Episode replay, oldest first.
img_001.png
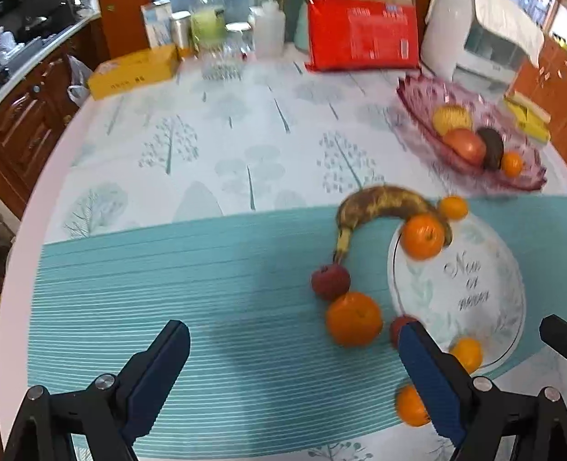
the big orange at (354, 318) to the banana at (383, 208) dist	0.13 m
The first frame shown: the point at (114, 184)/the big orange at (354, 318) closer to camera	the big orange at (354, 318)
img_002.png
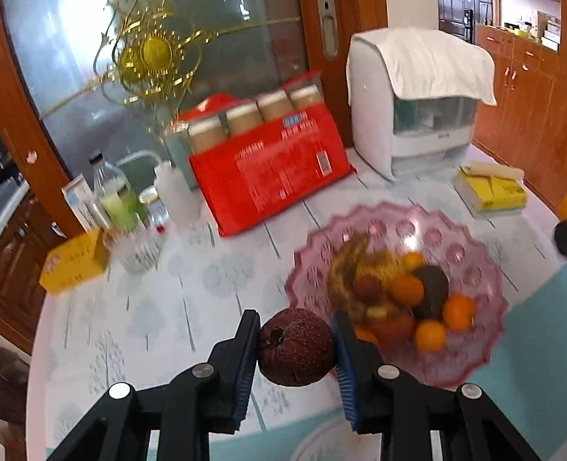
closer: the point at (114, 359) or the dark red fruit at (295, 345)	the dark red fruit at (295, 345)
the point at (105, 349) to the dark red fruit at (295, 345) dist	0.43 m
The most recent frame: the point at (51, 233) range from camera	1.28 m
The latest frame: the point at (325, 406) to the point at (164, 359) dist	0.23 m
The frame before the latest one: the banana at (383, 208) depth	0.28 m
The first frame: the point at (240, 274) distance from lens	0.25 m
